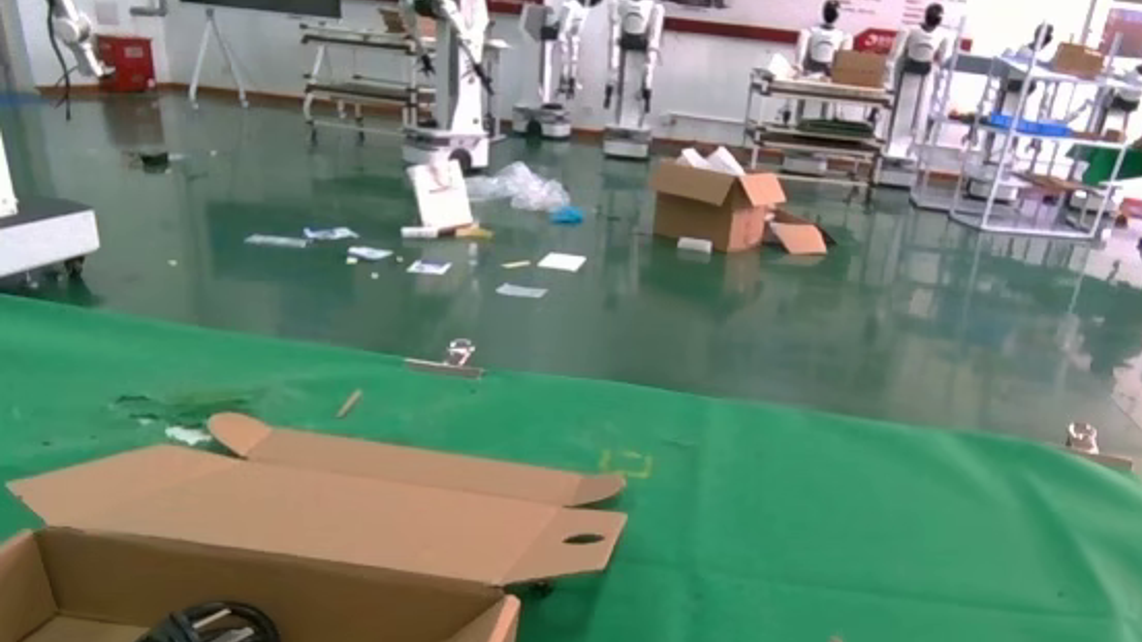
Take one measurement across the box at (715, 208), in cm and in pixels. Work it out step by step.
True size ≈ 55.9 cm
Edge pixels: (658, 201), (766, 215)
Size in pixels = √((766 - 658)² + (215 - 201)²) = 109 px
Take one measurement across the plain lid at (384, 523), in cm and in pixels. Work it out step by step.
True size ≈ 31.9 cm
Edge pixels: (39, 475), (610, 555)
Size in pixels = √((610 - 39)² + (555 - 475)²) = 577 px
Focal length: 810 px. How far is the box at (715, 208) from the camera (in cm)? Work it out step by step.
Distance = focal length × true size / size in pixels = 810 × 55.9 / 109 = 415.4 cm
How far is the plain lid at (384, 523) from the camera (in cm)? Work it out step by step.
Distance = focal length × true size / size in pixels = 810 × 31.9 / 577 = 44.8 cm
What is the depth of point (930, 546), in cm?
55.1
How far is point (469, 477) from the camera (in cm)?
57.8
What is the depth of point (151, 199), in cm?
394.3
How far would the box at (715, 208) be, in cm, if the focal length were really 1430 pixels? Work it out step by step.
Distance = focal length × true size / size in pixels = 1430 × 55.9 / 109 = 733.4 cm
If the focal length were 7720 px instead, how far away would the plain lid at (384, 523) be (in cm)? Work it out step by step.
Distance = focal length × true size / size in pixels = 7720 × 31.9 / 577 = 426.8 cm
